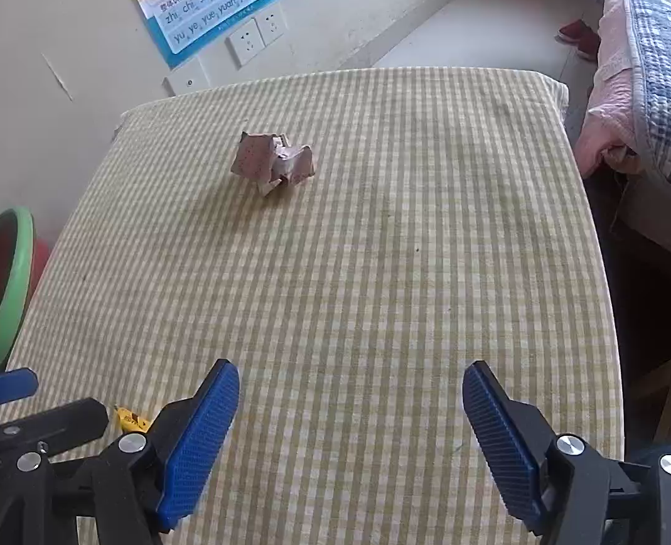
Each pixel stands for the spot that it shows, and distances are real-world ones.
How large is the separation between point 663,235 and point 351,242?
1.237ft

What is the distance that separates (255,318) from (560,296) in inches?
8.41

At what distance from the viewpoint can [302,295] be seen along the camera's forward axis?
271 mm

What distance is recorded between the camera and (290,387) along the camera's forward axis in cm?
23.9

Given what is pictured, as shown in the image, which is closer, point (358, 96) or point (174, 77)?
point (358, 96)

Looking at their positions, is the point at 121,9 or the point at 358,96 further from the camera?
the point at 121,9

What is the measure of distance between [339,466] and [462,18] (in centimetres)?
167.4

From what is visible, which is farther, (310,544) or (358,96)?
(358,96)

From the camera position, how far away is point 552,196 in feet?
0.878

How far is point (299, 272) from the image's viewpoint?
0.921 feet

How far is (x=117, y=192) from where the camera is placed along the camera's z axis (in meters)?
0.378

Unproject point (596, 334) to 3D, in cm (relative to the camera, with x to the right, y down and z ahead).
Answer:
(17.1, 4.2, 20.9)

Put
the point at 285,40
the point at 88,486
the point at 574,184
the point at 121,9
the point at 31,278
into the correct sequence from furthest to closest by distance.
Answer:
the point at 285,40, the point at 121,9, the point at 31,278, the point at 574,184, the point at 88,486

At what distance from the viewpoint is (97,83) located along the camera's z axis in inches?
20.83

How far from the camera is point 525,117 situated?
0.316 metres

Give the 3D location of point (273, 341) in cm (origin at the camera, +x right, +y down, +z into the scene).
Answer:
(-4.2, 4.7, 25.7)

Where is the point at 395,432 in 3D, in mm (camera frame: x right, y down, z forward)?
(35, 95, 213)

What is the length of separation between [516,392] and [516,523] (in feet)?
0.268

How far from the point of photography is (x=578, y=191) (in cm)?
26.5

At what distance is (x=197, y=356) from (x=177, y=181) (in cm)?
19.3

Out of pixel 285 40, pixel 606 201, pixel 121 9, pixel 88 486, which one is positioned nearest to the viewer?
pixel 88 486

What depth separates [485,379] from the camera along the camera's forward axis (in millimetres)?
100

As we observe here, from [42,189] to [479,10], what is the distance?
1707 mm
